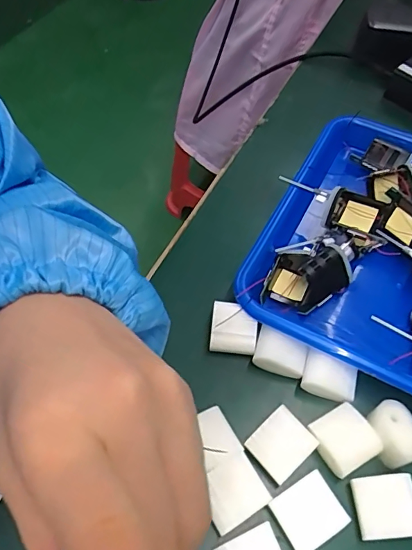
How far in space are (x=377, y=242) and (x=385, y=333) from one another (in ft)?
0.273

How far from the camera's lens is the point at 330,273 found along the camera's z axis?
35.0 cm

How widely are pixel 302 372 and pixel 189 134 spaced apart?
0.874m

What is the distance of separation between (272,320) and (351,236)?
100 millimetres

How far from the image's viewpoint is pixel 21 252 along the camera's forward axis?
0.186m

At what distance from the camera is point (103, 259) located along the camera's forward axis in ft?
0.669

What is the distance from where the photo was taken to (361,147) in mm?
442

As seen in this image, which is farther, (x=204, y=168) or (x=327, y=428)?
(x=204, y=168)

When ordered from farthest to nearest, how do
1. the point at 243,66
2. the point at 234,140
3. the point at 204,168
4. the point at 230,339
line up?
the point at 204,168 → the point at 234,140 → the point at 243,66 → the point at 230,339

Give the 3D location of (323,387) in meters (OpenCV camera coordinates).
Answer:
(0.081, 0.077, 0.312)

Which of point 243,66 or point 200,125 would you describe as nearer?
point 243,66

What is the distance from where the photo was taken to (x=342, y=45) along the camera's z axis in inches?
20.79

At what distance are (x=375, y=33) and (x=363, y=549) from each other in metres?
0.509

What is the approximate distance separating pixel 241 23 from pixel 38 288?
0.836 meters

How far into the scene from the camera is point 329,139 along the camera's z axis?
446mm

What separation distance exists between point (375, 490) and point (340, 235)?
0.600 ft

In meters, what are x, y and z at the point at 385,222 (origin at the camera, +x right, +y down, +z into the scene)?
(0.149, -0.043, 0.372)

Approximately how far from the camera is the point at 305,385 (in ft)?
1.034

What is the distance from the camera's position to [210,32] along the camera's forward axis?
0.909 meters

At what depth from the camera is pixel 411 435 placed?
0.918 feet

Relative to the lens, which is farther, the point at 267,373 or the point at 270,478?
the point at 267,373

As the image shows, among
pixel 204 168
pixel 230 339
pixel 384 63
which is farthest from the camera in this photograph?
pixel 204 168

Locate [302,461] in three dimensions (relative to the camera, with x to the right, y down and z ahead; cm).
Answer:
(6.1, 11.7, 28.9)
